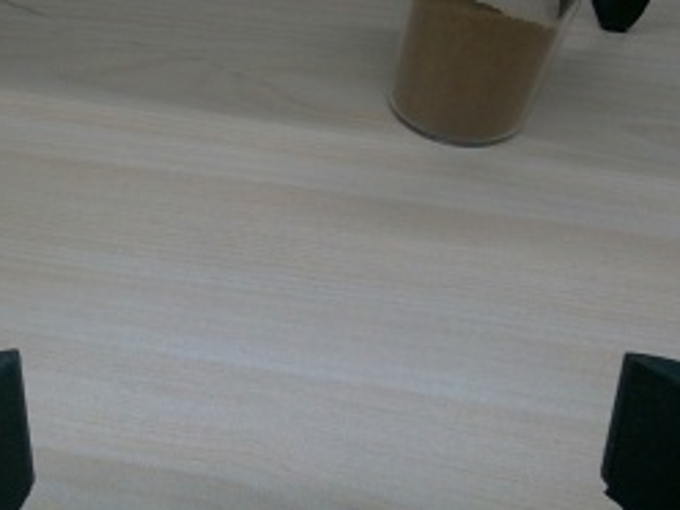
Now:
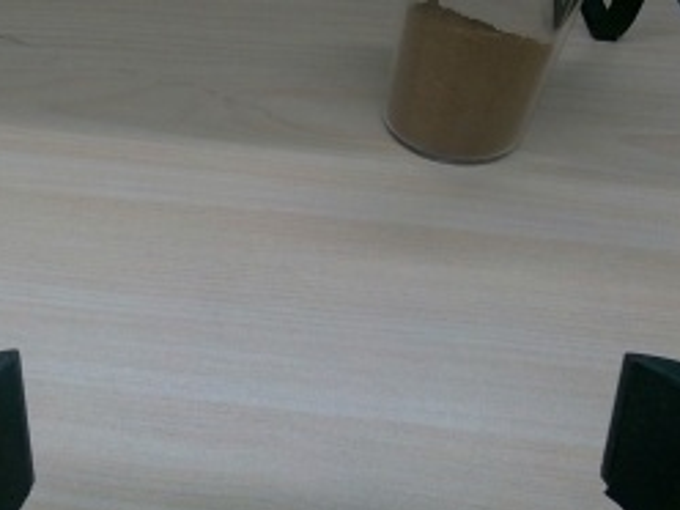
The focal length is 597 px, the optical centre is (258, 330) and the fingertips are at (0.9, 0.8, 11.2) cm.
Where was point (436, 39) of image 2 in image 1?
[441, 20]
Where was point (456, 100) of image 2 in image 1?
[459, 82]
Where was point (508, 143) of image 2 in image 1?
[510, 128]
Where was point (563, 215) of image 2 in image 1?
[560, 199]
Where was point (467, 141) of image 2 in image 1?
[469, 124]
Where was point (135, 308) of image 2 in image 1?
[136, 270]
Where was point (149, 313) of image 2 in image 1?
[149, 276]
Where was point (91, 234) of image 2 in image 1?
[96, 198]
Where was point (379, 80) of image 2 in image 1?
[385, 62]
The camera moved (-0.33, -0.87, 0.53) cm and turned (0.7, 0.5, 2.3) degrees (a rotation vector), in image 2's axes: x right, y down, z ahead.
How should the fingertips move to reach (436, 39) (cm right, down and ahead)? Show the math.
In image 1: (441, 20)
Lens distortion: small
Without the rotation = (441, 20) rotated by (-0.7, -0.5, -2.3) degrees = (422, 23)
Disparity in y = 23 − 39 = -16 px
Pixels from centre = 23 − 330 = -307 px
Depth = (focal length × move down − pixels from centre × move ahead) ÷ disparity = (597 × (-0.87) − (-307) × 0.53) ÷ (-16) = (-519.39 − (-162.71)) ÷ (-16) = -356.68 ÷ (-16) = 22.3 cm
Right of the camera = (x − centre x) × depth ÷ focal length = (436 − 258) × 22.3 ÷ 597 = 6.6 cm
Down from the camera = (y − centre y) × depth ÷ focal length = (39 − 330) × 22.3 ÷ 597 = -10.9 cm
Offset = (right, down, depth) − fingertips = (6.6, -10.9, 22.3) − (0.9, 0.8, 11.2) = (5.7, -11.7, 11.1) cm
Would closing now pinch that exact spot? no
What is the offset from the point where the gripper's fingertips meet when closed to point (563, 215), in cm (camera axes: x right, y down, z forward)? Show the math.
In image 1: (560, 199)
Lens distortion: small
Without the rotation = (560, 199) rotated by (-0.7, -0.5, -2.3) degrees = (547, 195)
Disparity in y = 195 − 215 = -20 px
Pixels from centre = 195 − 330 = -135 px
Depth = (focal length × move down − pixels from centre × move ahead) ÷ disparity = (597 × (-0.87) − (-135) × 0.53) ÷ (-20) = (-519.39 − (-71.55)) ÷ (-20) = -447.84 ÷ (-20) = 22.4 cm
Right of the camera = (x − centre x) × depth ÷ focal length = (563 − 258) × 22.4 ÷ 597 = 11.4 cm
Down from the camera = (y − centre y) × depth ÷ focal length = (215 − 330) × 22.4 ÷ 597 = -4.3 cm
Offset = (right, down, depth) − fingertips = (11.4, -4.3, 22.4) − (0.9, 0.8, 11.2) = (10.5, -5.1, 11.2) cm
Would closing now pinch that exact spot? no
